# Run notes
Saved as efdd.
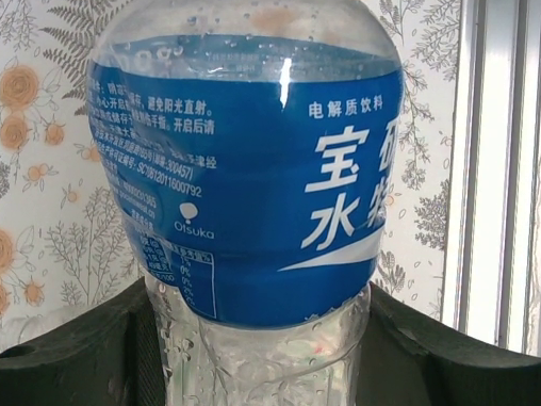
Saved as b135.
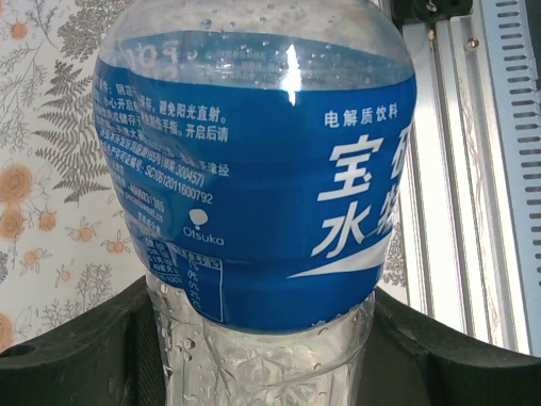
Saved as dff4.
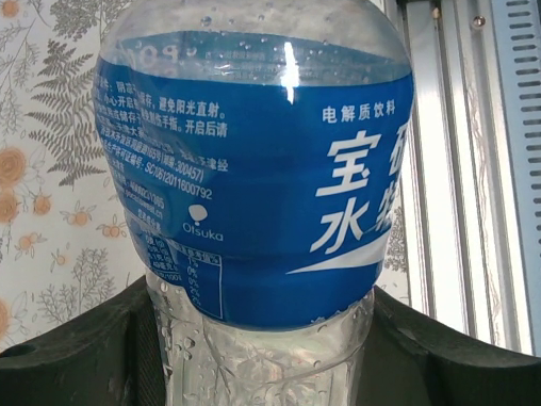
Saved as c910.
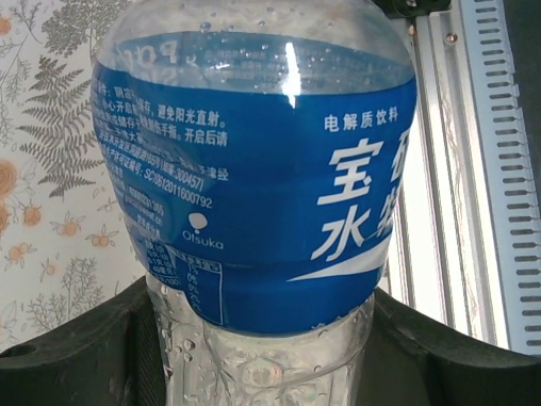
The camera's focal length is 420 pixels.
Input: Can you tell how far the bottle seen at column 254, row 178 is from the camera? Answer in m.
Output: 0.061m.
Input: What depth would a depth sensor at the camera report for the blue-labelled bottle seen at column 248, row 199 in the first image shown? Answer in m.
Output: 0.065m.
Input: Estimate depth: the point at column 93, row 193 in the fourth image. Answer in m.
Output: 0.396m.
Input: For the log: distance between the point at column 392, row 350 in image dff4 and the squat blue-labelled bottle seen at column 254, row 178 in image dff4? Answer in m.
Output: 0.045m.
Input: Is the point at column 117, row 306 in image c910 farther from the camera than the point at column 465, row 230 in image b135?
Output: No.
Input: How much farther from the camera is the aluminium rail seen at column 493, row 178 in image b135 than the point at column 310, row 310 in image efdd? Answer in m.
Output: 0.284m.
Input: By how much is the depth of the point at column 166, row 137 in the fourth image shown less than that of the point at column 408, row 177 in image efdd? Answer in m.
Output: 0.265m.
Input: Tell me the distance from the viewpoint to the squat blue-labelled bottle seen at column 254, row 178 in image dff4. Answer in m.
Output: 0.062m.
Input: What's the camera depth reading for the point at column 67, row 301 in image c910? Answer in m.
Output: 0.374m.
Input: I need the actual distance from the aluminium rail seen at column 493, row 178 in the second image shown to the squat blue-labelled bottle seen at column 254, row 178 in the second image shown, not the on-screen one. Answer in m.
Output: 0.355m.
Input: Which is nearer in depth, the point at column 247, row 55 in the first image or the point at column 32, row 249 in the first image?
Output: The point at column 247, row 55 in the first image.
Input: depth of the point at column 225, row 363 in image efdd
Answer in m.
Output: 0.090m.
